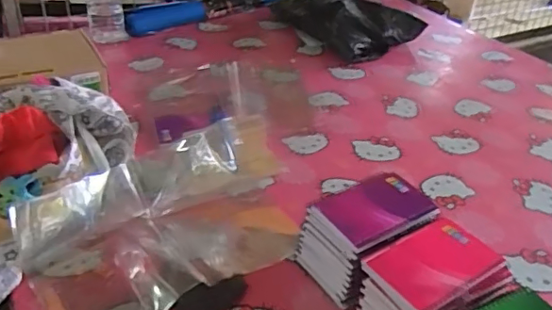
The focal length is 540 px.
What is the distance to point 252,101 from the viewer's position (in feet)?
3.489

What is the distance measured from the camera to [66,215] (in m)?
0.708

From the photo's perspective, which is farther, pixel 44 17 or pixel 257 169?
pixel 44 17

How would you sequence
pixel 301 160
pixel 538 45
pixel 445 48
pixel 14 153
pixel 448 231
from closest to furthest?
pixel 448 231 < pixel 14 153 < pixel 301 160 < pixel 445 48 < pixel 538 45

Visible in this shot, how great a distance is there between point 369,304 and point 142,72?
74.3 cm

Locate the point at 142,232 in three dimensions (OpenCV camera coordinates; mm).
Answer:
(-179, 102, 731)

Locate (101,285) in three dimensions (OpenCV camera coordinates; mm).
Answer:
(-211, 157, 669)

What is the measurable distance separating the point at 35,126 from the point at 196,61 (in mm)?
530

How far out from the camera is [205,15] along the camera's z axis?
1382 millimetres

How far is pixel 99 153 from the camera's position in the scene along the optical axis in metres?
0.780

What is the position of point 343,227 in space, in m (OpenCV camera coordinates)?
(0.075, 0.079, 0.599)

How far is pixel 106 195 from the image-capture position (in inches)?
30.03

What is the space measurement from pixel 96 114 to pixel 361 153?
43.9 centimetres

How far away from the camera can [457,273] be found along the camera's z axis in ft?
1.815

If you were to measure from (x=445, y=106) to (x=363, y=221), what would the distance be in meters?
0.554

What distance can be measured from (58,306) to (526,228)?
0.633 m

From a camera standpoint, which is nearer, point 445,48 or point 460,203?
point 460,203

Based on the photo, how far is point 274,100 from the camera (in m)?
1.071

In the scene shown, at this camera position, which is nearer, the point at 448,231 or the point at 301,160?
the point at 448,231

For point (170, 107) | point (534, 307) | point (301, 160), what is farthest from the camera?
point (170, 107)

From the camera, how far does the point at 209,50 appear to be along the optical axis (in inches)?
49.01

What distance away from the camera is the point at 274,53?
126.1 cm

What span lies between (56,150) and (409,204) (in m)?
0.474
